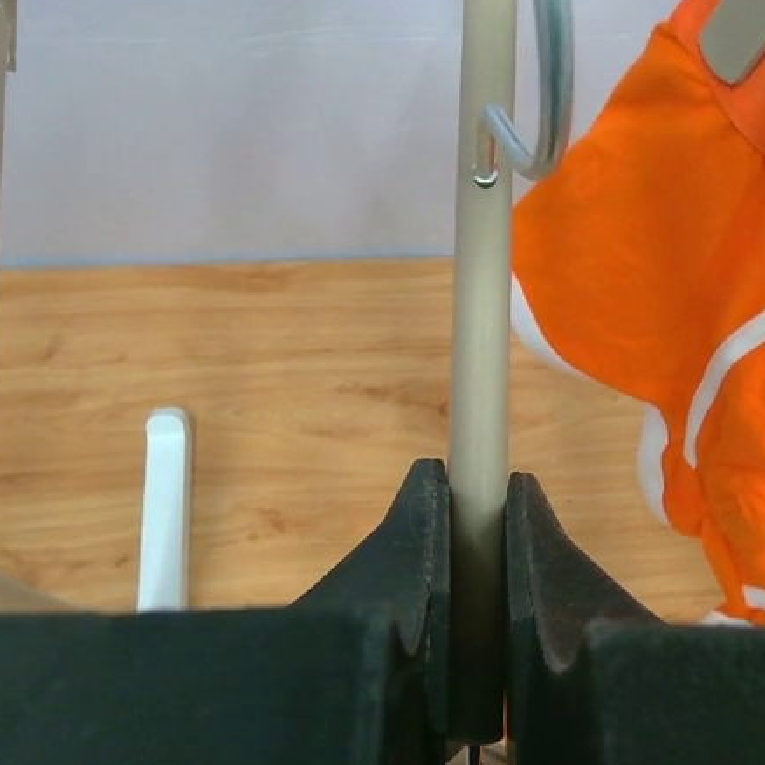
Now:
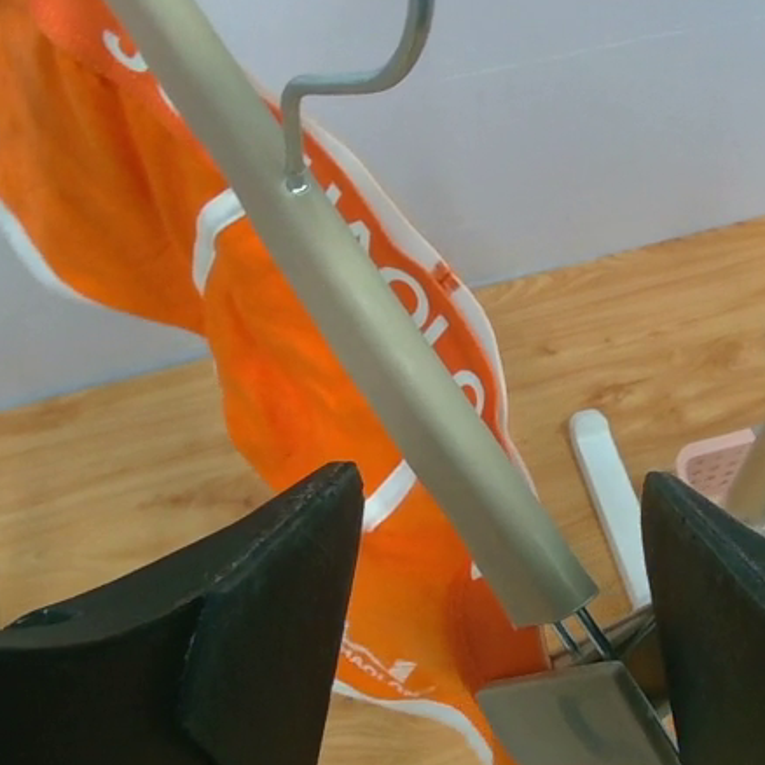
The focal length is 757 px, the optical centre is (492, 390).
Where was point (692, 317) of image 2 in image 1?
out of view
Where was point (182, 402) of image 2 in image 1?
[389, 297]
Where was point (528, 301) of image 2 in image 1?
hidden
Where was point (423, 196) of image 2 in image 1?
hidden
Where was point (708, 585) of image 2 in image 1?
on the gripper
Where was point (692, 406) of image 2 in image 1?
out of view
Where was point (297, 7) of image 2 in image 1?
out of view
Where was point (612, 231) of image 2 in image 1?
out of view
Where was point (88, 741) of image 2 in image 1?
on the gripper
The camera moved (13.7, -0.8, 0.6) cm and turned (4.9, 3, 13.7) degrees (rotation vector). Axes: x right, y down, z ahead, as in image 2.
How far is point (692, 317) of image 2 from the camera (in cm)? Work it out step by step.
Same point in image 1: out of view, so can't triangulate
Depth by eye ≈ 70.3 cm
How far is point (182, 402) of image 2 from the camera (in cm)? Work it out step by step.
Same point in image 1: (389, 297)
Lens distortion: small
Without the rotation = (389, 297) rotated by (-4.9, -3, -13.7) degrees = (338, 393)
Shift in x = 338 - 182 = 156 px
Pixels from centre = 338 - 492 = -154 px
Depth = (focal length · move right - pixels from centre · move ahead) / shift = (757 · 13.7 - (-154) · 0.6) / 156 = (10370.9 - (-92.4)) / 156 = 10463.3 / 156 = 67.1 cm
